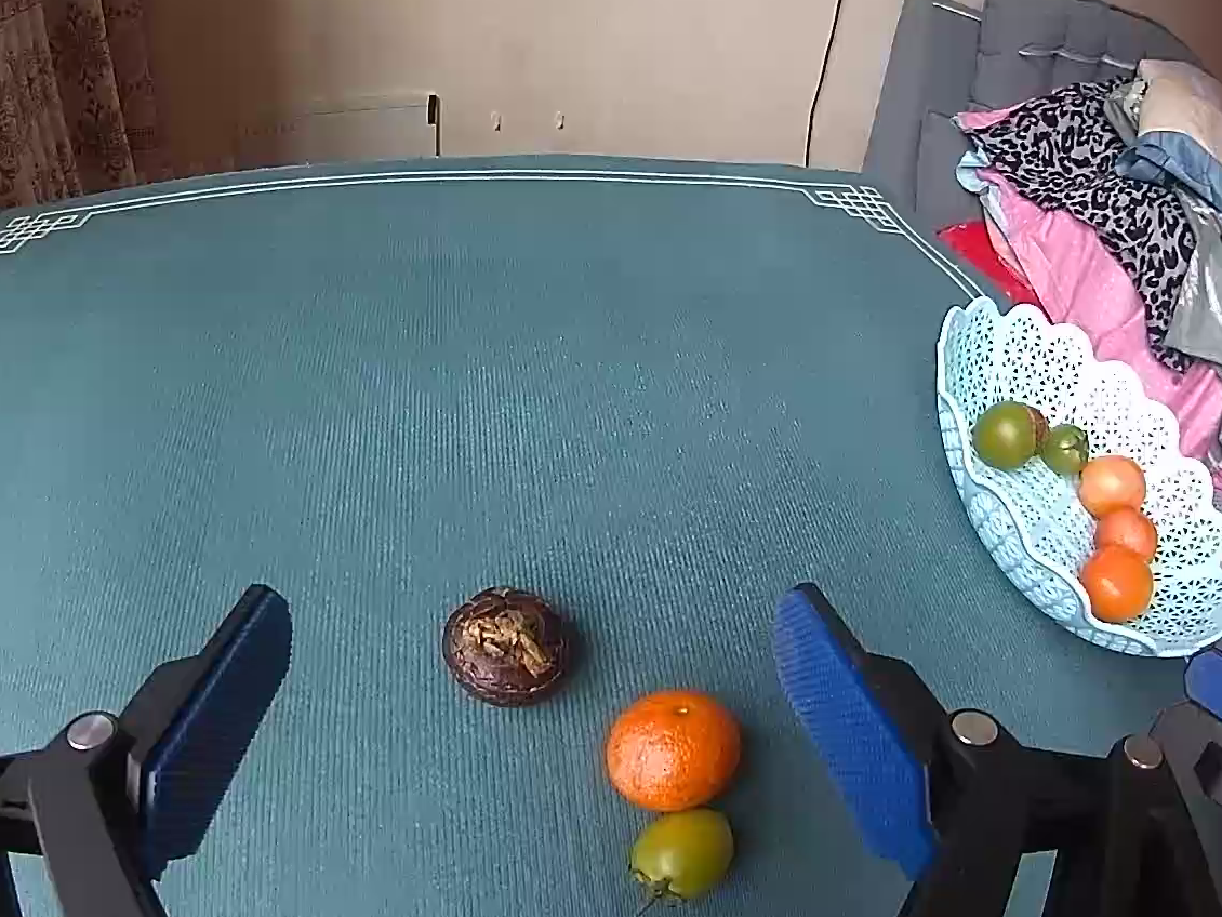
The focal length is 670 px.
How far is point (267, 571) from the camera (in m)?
0.224
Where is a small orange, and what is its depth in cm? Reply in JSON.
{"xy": [675, 742], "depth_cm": 16.4}
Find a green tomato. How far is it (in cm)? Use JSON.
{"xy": [681, 854], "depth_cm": 14.9}
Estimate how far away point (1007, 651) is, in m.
0.215
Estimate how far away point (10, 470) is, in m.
0.235
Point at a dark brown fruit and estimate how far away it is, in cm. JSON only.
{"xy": [507, 639], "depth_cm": 19.2}
